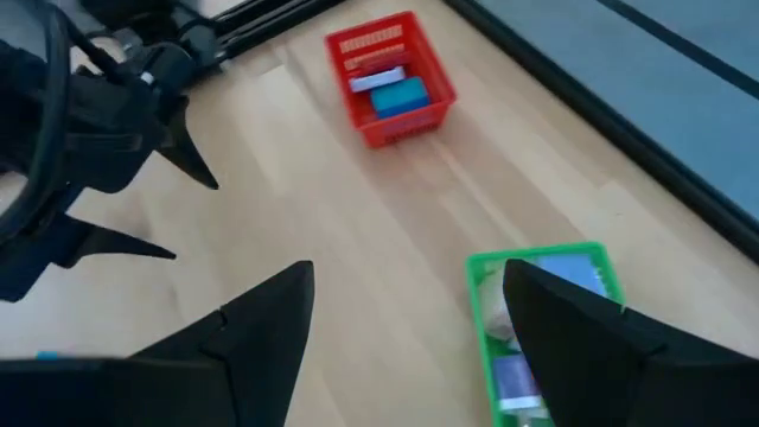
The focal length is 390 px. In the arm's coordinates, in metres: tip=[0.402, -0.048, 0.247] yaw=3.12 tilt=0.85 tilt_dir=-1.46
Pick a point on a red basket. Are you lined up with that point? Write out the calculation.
Red basket: at (391, 77)
Going straight down, the gripper lands at: (432, 367)
Error right in the image: about -0.029 m
Error up in the image: about 0.316 m
Image right, in the arm's axes = (cos(yaw), sin(yaw)) = (cos(3.12), sin(3.12)) = (-1.000, 0.022)
Image up, in the arm's axes = (-sin(yaw), cos(yaw)) = (-0.022, -1.000)
Move = error right * image right + error up * image up = -0.029 * (-1.000, 0.022) + 0.316 * (-0.022, -1.000) = (0.022, -0.317) m
New position = tip + move = (0.402, -0.048) + (0.022, -0.317) = (0.424, -0.365) m
Length of the move = sqrt(0.022^2 + (-0.317)^2) = 0.318 m
Lined up (within 0.02 m)? 0.318 >= 0.02, so no
